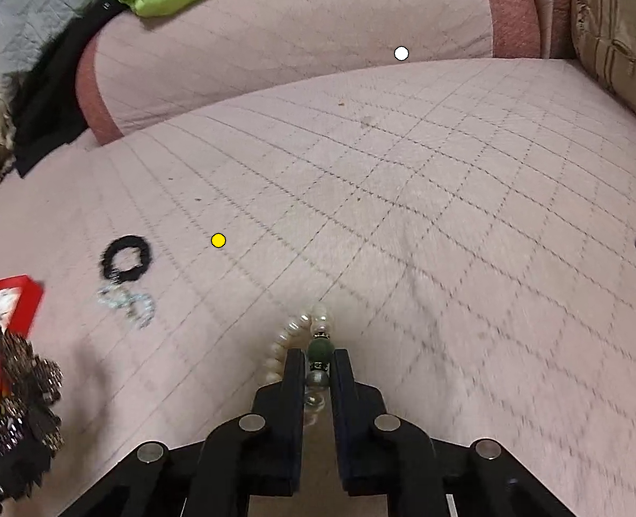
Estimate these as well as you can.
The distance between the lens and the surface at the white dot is 38.7 cm.
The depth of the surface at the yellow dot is 24.6 cm.
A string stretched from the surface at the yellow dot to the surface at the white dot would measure 36.3 cm.
